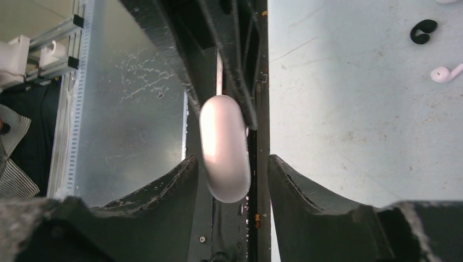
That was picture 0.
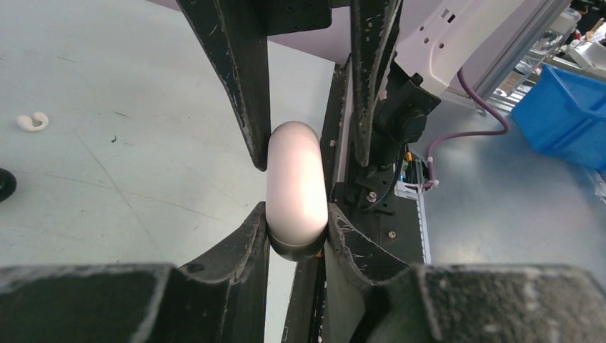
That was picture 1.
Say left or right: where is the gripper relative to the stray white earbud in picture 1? right
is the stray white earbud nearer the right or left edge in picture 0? right
